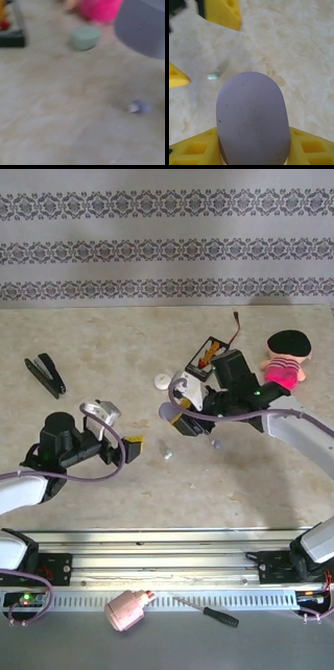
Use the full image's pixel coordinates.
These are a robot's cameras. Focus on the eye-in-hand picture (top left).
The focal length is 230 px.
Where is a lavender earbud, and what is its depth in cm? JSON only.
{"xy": [138, 105], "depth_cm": 30.2}
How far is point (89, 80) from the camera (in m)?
0.341
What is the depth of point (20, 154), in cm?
23.4
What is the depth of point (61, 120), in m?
0.276
